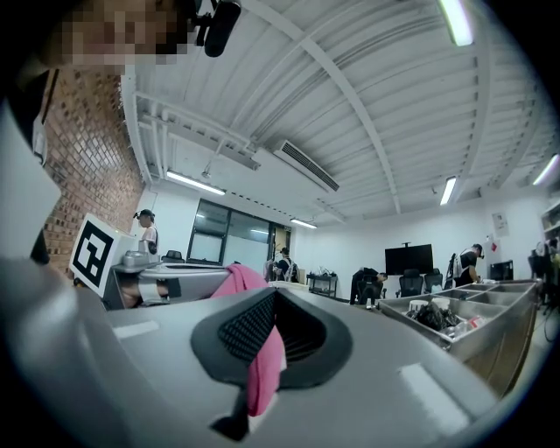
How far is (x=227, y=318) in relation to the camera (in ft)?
0.18

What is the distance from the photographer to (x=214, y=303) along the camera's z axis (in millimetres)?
67

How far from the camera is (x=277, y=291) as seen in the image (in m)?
0.10

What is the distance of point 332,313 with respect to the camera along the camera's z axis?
0.06 metres

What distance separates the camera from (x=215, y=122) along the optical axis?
1.62 m

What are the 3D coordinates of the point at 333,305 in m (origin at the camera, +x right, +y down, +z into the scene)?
(0.035, 0.056, 0.071)

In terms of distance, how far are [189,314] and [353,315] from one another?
8.9 centimetres

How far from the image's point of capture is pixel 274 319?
9.5 centimetres

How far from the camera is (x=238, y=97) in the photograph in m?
1.29

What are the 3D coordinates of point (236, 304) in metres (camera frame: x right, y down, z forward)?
(-0.026, 0.052, 0.069)

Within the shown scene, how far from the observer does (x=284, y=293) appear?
93 millimetres

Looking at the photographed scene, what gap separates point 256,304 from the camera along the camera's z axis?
75mm

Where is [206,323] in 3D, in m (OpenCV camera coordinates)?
(-0.034, 0.050, 0.048)

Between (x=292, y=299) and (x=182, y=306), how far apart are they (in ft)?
0.23
